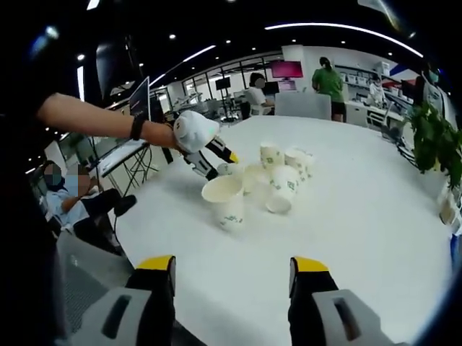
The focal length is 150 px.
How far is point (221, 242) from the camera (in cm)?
26.9
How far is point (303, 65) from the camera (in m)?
2.890
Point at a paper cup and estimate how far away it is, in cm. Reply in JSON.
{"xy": [224, 191], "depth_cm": 27.5}
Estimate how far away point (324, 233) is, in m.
0.232
